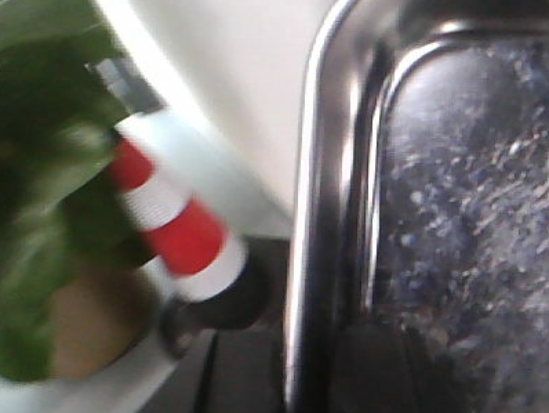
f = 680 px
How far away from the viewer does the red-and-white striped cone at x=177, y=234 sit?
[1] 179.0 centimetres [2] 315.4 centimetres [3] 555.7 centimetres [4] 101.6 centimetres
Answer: 4
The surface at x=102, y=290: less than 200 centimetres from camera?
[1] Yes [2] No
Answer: 1
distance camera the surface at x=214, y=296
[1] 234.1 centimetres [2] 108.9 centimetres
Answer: 2
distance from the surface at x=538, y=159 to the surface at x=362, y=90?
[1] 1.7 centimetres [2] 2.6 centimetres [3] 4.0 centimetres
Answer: 3
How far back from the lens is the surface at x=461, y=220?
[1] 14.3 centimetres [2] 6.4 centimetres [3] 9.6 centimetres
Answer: 1
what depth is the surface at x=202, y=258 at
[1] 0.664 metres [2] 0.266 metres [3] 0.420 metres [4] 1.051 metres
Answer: 4
